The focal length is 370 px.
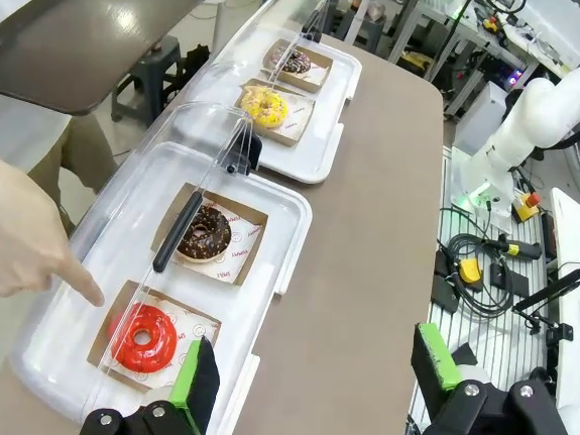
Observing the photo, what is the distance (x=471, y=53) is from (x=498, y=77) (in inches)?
16.31

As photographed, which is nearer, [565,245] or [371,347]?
[371,347]

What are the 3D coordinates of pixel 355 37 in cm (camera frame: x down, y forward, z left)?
(-168.9, 313.5, -62.4)

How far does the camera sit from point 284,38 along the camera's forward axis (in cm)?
67.7

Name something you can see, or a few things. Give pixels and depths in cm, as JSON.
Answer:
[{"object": "red donut", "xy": [143, 336], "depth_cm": 45.0}]

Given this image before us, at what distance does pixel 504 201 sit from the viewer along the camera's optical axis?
1.045 metres

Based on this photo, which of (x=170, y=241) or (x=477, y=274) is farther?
(x=477, y=274)

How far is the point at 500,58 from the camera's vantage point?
8.098 feet

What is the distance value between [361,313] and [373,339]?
0.050 metres

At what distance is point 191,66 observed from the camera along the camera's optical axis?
1952mm

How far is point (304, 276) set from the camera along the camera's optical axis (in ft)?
1.968

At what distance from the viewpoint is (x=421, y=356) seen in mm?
121

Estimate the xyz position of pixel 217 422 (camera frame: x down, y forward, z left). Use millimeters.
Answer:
(271, 426, 95)

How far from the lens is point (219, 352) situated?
48.1 centimetres

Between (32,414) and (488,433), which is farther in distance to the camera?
(32,414)

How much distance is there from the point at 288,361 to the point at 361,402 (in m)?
0.135

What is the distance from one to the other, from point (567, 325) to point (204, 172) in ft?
3.472

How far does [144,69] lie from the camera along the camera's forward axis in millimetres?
1647
